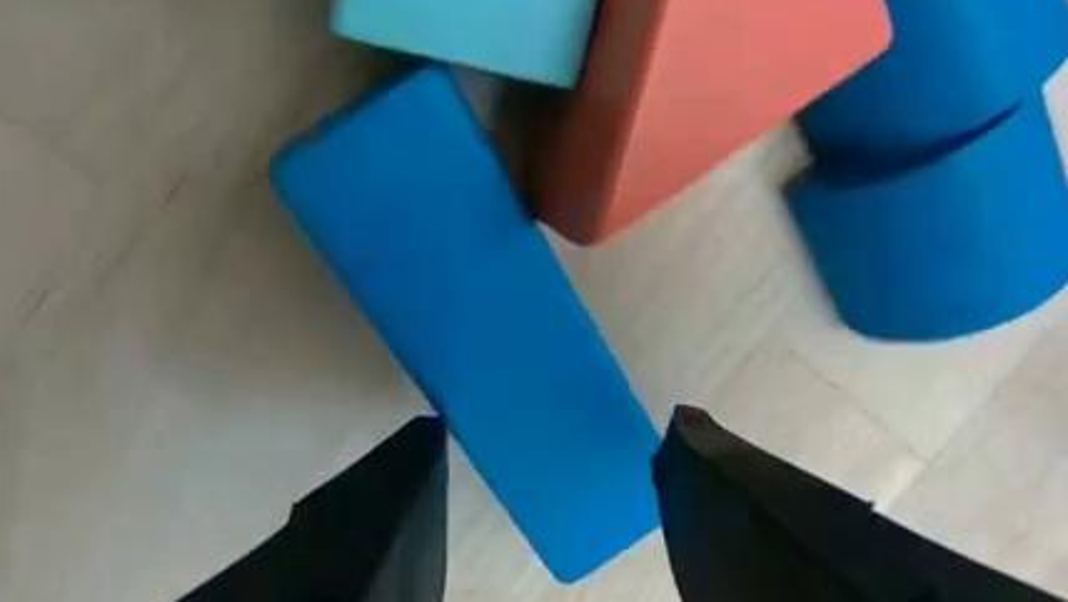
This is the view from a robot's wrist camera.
(1) How wide is the blue block at (x=395, y=188) from the gripper's point of view? (in centimetres) No need to be exact. Digits only.
Solution: 2
